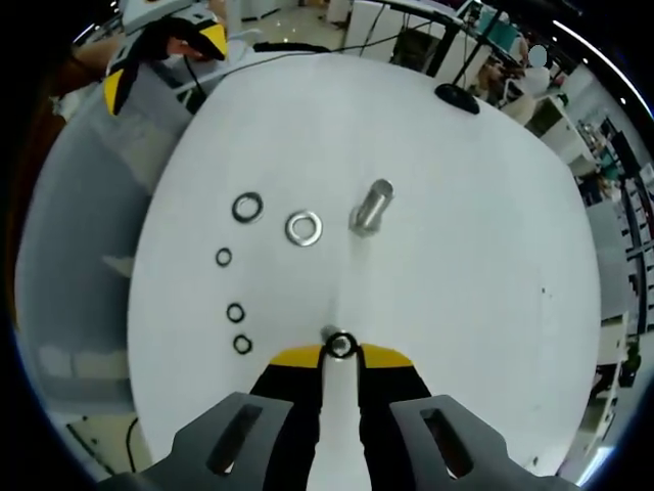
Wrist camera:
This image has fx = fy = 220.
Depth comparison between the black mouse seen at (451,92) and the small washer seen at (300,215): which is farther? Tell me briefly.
The black mouse is further.
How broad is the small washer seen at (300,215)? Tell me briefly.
The small washer seen at (300,215): about 3.5 centimetres.
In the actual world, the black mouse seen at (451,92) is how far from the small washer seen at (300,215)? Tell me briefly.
Somewhere around 39.2 centimetres.
